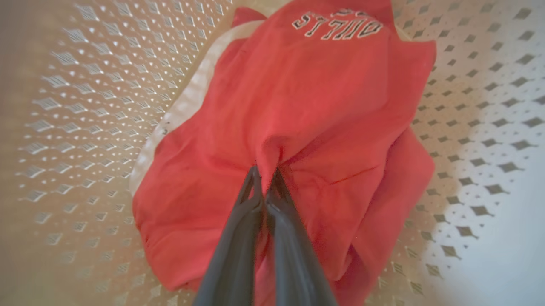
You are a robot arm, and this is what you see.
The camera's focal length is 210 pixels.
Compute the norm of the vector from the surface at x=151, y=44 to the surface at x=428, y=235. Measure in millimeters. 209 millimeters.
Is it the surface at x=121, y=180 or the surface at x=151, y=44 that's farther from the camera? The surface at x=121, y=180.
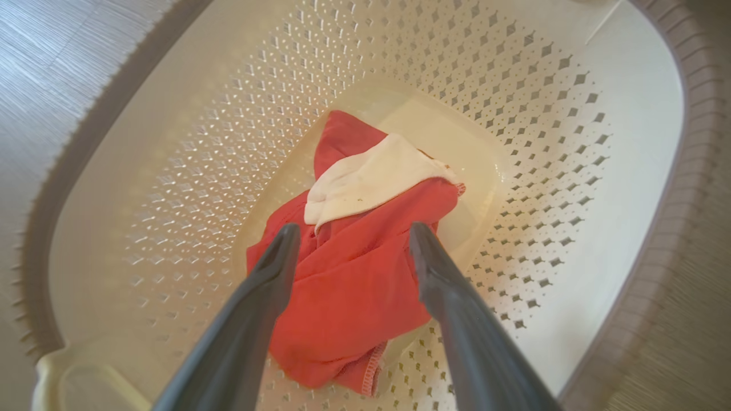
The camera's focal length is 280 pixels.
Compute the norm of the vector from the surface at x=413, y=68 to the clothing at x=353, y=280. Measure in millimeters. 177 millimeters.
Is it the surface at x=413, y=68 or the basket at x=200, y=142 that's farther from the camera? The surface at x=413, y=68.
